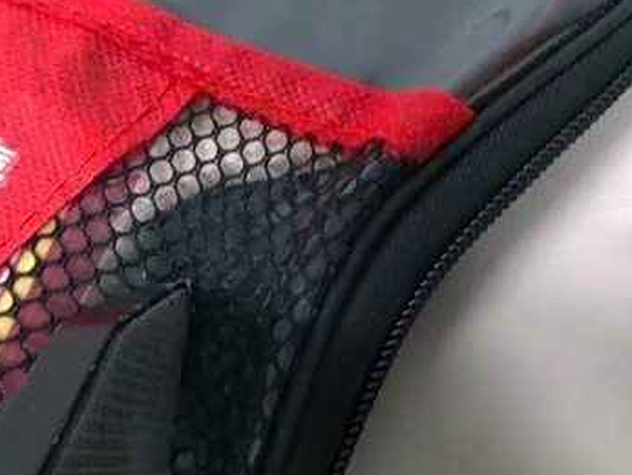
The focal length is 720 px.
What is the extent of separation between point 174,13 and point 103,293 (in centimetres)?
5.2

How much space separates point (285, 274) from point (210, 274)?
0.037ft

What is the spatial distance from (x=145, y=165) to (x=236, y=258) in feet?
0.083

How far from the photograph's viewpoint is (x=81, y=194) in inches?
4.45

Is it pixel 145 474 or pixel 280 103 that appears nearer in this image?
pixel 145 474

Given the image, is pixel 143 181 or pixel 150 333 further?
pixel 143 181

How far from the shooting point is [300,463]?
9.1 cm

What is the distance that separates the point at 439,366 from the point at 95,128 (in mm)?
66

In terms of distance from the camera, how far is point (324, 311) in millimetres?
92

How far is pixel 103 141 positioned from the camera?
0.379 feet

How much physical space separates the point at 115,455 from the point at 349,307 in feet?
0.112

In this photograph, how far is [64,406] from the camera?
2.64 inches

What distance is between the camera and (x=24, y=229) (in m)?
0.113

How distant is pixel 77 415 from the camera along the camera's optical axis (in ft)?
0.218

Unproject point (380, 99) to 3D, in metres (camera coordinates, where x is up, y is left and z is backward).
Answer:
(0.019, -0.009, -0.100)

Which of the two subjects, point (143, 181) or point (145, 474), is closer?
point (145, 474)

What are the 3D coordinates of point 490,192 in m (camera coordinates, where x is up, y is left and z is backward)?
(0.006, -0.025, -0.101)

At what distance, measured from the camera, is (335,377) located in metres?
0.093

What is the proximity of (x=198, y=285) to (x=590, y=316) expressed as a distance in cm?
6.0

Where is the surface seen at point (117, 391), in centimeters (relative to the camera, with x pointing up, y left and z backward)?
(-1.6, 2.0, -7.4)

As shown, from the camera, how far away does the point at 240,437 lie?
0.091 metres
